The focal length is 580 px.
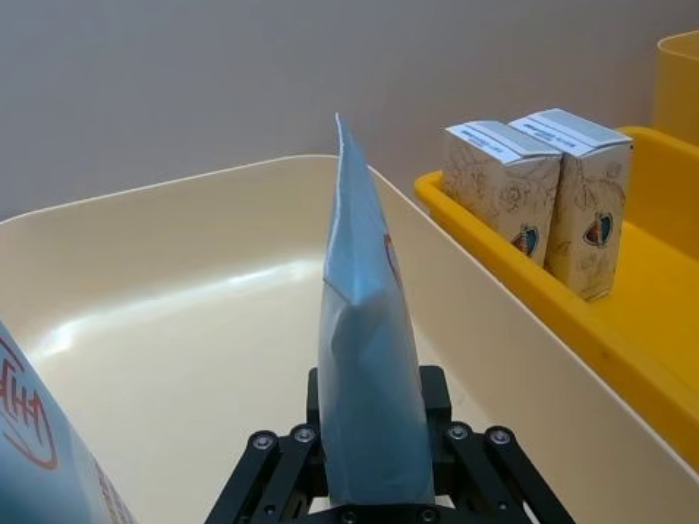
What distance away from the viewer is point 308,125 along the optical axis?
0.380m

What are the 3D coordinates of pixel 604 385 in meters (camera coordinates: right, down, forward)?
(0.084, 0.041, 0.187)

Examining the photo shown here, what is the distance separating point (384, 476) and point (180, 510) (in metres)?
0.155

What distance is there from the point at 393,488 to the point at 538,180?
0.204 metres

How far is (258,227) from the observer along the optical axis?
0.390 m

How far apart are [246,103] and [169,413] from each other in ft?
0.624

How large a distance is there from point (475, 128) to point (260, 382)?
18.7 centimetres

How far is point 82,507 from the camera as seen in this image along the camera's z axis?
4.93 inches

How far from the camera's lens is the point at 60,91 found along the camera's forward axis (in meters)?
0.324

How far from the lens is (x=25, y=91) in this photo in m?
0.318

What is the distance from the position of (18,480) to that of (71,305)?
0.285m

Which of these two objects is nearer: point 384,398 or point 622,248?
point 384,398

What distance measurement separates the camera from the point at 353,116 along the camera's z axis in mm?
387

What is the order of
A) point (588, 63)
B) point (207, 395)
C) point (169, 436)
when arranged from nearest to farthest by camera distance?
point (169, 436) → point (207, 395) → point (588, 63)

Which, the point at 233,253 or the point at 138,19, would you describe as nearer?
the point at 138,19

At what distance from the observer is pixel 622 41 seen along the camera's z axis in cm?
42.8

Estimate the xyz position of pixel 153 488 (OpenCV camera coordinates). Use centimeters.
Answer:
(-9.2, 10.6, 26.6)

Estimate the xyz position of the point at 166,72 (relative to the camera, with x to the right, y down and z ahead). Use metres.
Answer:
(-0.106, -0.110, 0.337)

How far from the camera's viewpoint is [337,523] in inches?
5.18

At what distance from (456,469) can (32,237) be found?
0.299 metres

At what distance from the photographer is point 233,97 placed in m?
0.356

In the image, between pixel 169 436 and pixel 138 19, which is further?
pixel 138 19

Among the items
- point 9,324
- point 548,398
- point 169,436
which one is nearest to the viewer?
point 548,398
